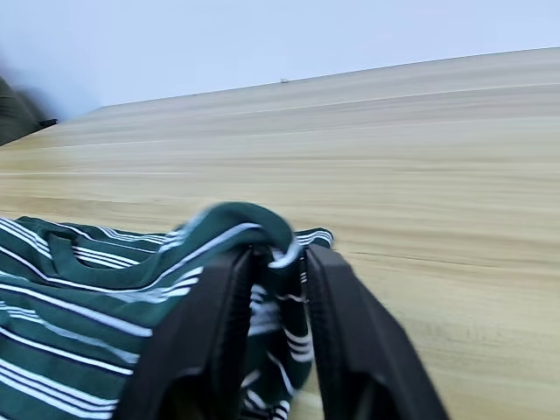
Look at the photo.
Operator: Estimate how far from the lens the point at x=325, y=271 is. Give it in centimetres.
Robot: ~7.7 cm
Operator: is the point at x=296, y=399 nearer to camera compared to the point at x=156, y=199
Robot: yes
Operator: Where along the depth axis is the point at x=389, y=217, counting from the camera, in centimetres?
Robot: ~20.5 cm
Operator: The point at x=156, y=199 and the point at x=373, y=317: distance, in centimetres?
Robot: ~28.9 cm
